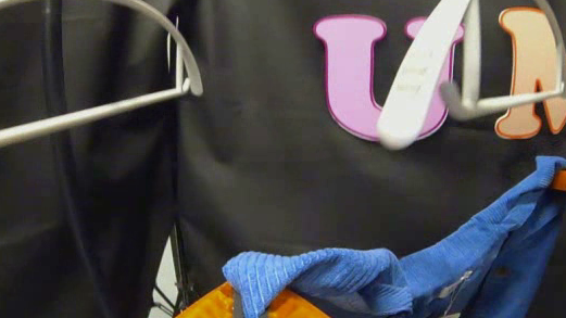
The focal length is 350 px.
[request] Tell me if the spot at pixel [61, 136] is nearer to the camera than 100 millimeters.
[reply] No
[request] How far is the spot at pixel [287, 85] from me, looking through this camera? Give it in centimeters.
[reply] Roughly 75.3 centimeters
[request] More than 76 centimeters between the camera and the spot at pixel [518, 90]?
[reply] No
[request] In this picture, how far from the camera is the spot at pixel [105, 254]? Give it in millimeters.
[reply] Roughly 685 millimeters
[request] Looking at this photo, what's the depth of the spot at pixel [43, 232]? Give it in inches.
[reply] Roughly 19.3 inches
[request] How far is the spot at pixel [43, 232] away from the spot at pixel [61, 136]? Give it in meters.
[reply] Roughly 0.369 meters
